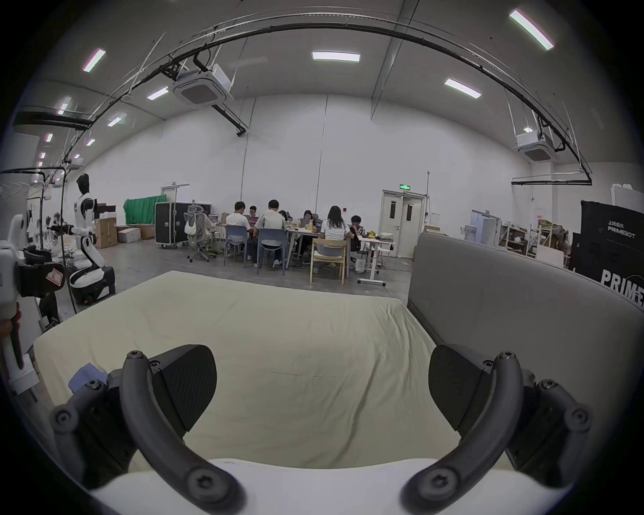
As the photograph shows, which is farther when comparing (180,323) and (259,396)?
(180,323)

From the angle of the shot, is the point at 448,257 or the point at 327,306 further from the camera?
the point at 327,306

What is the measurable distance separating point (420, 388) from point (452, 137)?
7.975 m

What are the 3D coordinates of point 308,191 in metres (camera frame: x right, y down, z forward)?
(-0.413, -2.094, 5.751)

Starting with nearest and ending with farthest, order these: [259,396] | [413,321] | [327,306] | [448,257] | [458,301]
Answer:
[259,396], [458,301], [448,257], [413,321], [327,306]

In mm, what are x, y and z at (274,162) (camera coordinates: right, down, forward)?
(-1525, -3088, 5591)

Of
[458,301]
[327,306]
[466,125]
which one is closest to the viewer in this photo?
[458,301]

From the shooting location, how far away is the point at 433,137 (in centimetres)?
509.3

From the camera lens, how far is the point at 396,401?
0.474 metres

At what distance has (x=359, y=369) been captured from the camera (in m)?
0.627

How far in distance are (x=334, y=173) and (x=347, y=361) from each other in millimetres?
5799

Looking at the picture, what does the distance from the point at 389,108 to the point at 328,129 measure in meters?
2.333

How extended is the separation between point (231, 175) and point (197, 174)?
5.126 ft

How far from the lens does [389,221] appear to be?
19.565 feet

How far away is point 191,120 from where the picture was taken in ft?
17.051

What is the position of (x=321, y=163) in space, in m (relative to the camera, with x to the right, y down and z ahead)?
(-0.003, -2.975, 5.548)

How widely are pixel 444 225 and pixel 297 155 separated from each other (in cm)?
552.3

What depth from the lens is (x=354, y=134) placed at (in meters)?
5.287

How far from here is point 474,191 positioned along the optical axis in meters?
5.409

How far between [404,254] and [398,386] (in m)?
6.242

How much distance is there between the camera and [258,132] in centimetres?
536.1

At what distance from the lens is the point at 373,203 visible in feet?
18.889
